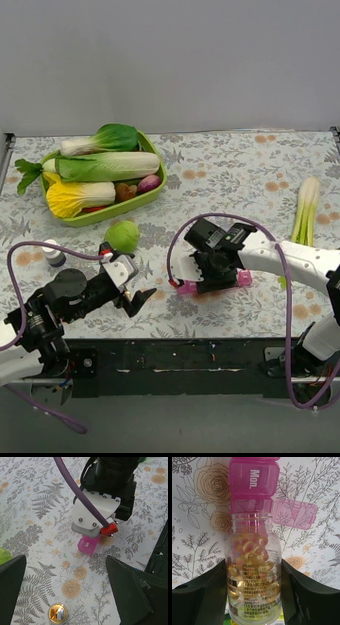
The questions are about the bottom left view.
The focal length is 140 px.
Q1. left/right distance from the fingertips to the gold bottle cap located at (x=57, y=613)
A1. 1.7 centimetres left

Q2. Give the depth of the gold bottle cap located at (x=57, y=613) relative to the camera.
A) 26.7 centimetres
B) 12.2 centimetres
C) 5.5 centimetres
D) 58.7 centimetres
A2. A)

